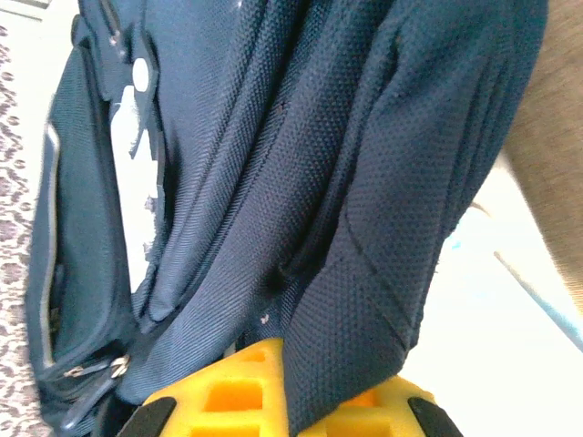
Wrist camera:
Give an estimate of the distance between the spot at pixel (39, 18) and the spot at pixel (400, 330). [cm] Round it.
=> Around 63 cm.
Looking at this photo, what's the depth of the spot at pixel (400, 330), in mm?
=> Around 62 mm.
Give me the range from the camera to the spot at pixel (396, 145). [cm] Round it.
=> Around 7 cm.
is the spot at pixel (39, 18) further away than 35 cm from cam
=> Yes.
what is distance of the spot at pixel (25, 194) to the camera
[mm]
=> Around 488 mm.
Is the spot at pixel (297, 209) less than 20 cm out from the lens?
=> Yes.
